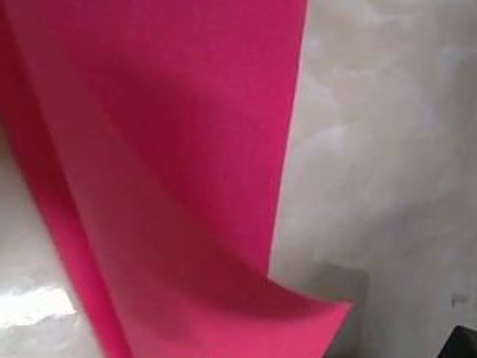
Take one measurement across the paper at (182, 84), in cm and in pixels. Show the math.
True size: about 5.9 cm
Edge pixels: (16, 159), (301, 32)
Size in the image = sqrt((301 - 16)^2 + (159 - 32)^2) = 312 px
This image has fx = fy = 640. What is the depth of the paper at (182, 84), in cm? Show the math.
Depth = focal length * true size / size in the image = 640 * 5.9 / 312 = 12.1 cm
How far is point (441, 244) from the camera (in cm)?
22.6
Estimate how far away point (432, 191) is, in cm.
20.9
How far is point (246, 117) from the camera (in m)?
0.129
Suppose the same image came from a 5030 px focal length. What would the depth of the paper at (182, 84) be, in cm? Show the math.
Depth = focal length * true size / size in the image = 5030 * 5.9 / 312 = 95.1 cm
